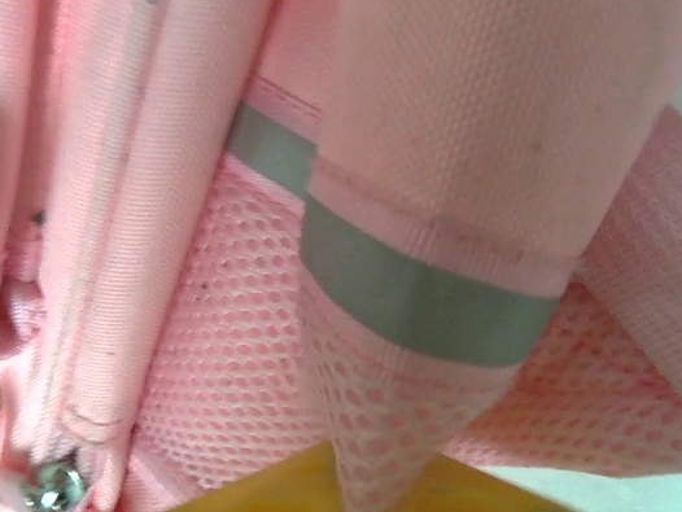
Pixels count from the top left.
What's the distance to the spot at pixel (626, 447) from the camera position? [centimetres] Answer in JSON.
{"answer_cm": 8.5}
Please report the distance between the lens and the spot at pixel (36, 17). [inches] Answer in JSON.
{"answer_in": 3.9}
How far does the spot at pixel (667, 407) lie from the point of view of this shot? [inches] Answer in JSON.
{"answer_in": 3.3}
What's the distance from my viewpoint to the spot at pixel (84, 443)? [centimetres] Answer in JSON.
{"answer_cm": 11.2}
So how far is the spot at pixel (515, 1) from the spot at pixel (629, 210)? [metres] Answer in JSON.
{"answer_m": 0.038}
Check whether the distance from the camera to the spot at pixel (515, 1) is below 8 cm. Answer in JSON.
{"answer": true}
